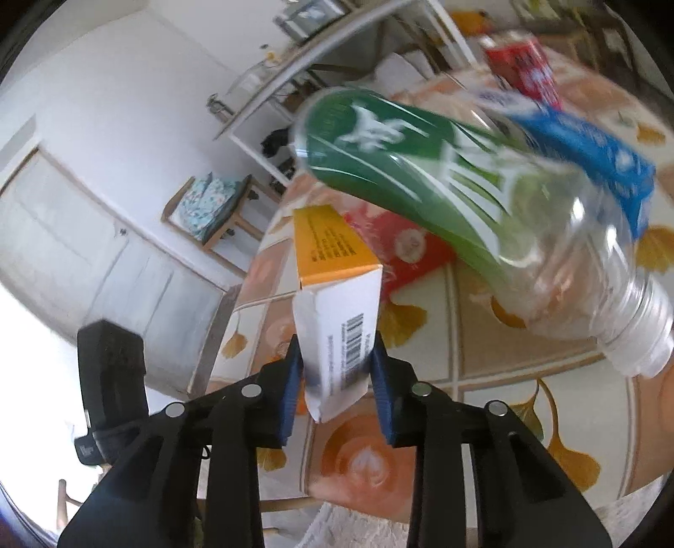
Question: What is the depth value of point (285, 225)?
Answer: About 0.372 m

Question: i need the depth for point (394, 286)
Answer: About 0.176 m

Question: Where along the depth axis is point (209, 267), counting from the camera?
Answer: About 1.689 m

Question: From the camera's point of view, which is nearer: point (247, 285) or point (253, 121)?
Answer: Point (247, 285)

